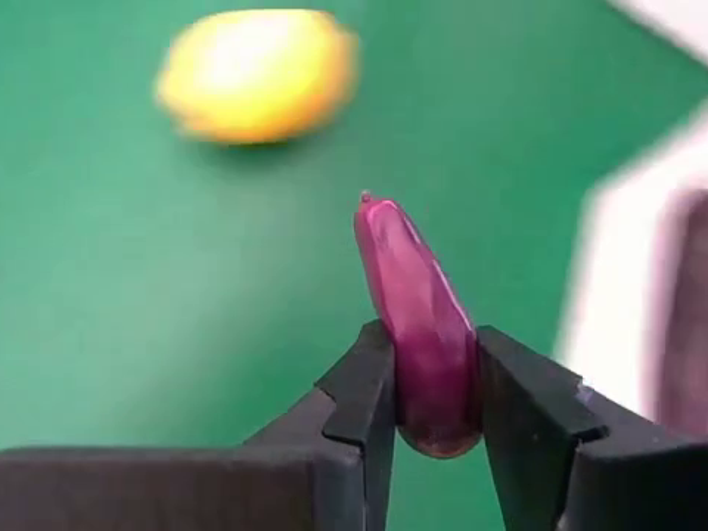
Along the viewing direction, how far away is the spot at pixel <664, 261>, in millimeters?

Roughly 237 millimeters

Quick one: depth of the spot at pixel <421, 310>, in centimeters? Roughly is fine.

Roughly 9 centimeters

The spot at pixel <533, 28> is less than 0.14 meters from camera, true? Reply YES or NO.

NO

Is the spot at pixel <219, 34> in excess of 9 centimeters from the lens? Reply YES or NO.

YES

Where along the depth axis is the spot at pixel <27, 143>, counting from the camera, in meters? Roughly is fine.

Roughly 0.20 meters

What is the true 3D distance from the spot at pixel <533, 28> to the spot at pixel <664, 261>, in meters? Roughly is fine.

Roughly 0.16 meters

